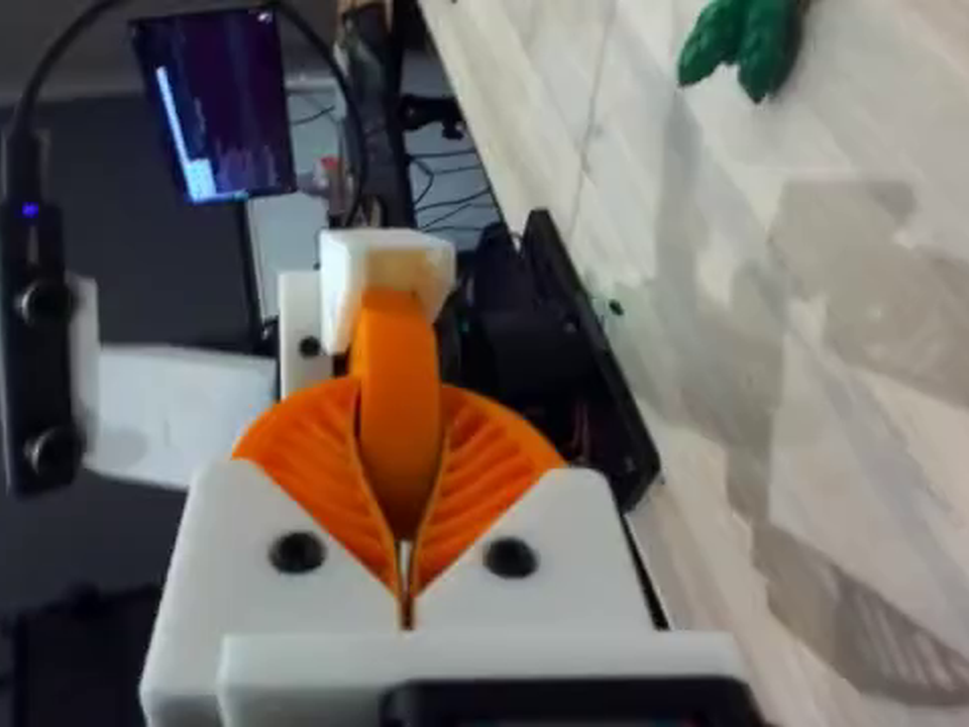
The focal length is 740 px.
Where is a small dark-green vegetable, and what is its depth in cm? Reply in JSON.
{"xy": [751, 31], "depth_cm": 25.6}
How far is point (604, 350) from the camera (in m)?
0.439
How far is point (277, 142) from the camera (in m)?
2.236
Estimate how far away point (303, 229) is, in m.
3.139
